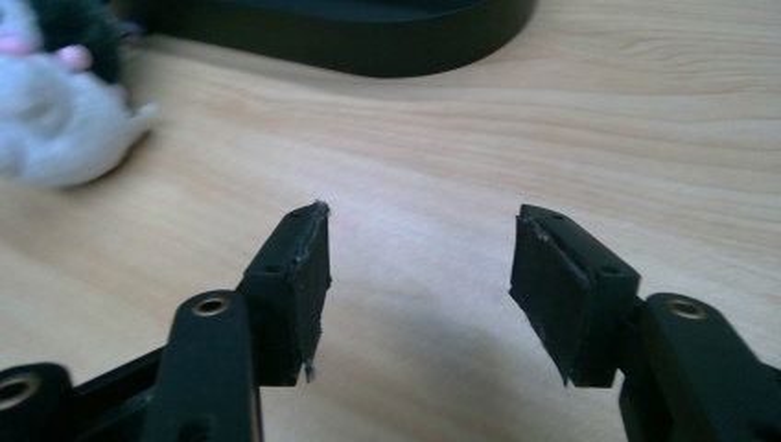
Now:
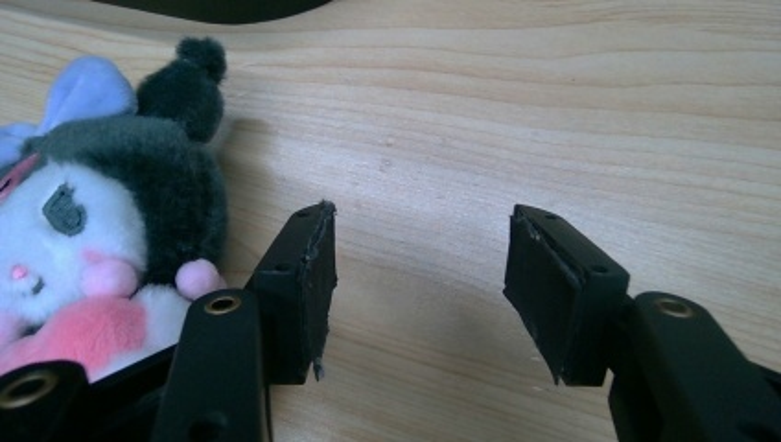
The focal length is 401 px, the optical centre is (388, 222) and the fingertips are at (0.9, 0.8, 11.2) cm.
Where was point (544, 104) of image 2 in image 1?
[684, 161]
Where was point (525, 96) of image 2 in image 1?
[664, 153]
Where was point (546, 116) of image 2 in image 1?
[687, 172]
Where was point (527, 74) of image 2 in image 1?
[664, 134]
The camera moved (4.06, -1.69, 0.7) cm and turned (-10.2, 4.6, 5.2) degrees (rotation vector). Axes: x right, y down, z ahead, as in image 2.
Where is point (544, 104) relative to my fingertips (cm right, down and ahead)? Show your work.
Match in image 1: (684, 161)
Lens distortion: small
Corrected for the turn = (684, 161) rotated by (10.2, -4.6, -5.2) degrees = (640, 65)
Parallax in x = 640 − 544 = 96 px
Pixels from centre = 640 − 388 = 252 px
Depth = (focal length × move right − pixels from centre × move ahead) / parallax = (401 × 4.06 − 252 × 0.7) / 96 = (1628.06 − 176.4) / 96 = 1451.66 / 96 = 15.1 cm
Right of the camera = (x − centre x) × depth / focal length = (544 − 388) × 15.1 / 401 = 5.9 cm
Down from the camera = (y − centre y) × depth / focal length = (104 − 222) × 15.1 / 401 = -4.4 cm
From the fingertips = (right, down, depth) − fingertips = (5.9, -4.4, 15.1) − (0.9, 0.8, 11.2) = (5.0, -5.2, 3.9) cm
Is that point where the fingertips would close? no
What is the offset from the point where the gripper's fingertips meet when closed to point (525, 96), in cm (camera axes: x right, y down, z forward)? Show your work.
Match in image 1: (664, 153)
Lens distortion: small
Corrected for the turn = (664, 153) rotated by (10.2, -4.6, -5.2) degrees = (621, 58)
Parallax in x = 621 − 525 = 96 px
Pixels from centre = 621 − 388 = 233 px
Depth = (focal length × move right − pixels from centre × move ahead) / parallax = (401 × 4.06 − 233 × 0.7) / 96 = (1628.06 − 163.1) / 96 = 1464.96 / 96 = 15.3 cm
Right of the camera = (x − centre x) × depth / focal length = (525 − 388) × 15.3 / 401 = 5.2 cm
Down from the camera = (y − centre y) × depth / focal length = (96 − 222) × 15.3 / 401 = -4.8 cm
From the fingertips = (right, down, depth) − fingertips = (5.2, -4.8, 15.3) − (0.9, 0.8, 11.2) = (4.3, -5.6, 4.1) cm
Is that point where the fingertips would close? no
